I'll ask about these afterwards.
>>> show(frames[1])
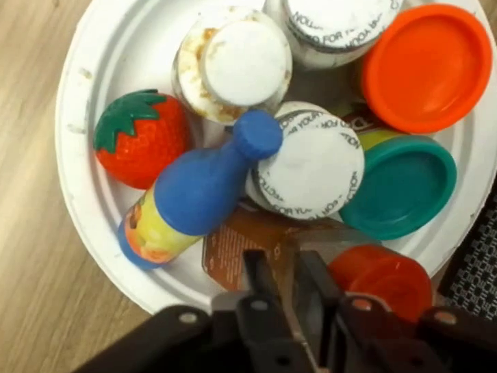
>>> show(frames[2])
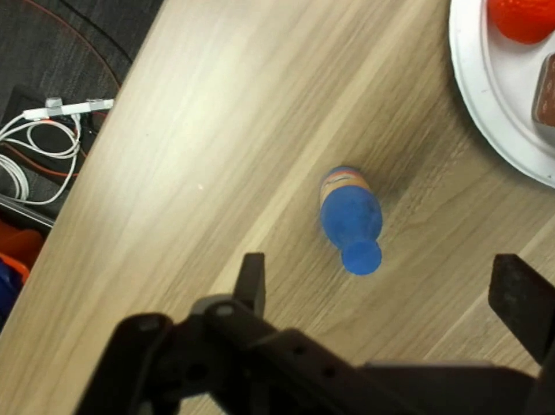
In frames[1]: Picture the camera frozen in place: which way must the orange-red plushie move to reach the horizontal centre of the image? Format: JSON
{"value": "right"}
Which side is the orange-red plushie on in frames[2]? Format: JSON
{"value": "right"}
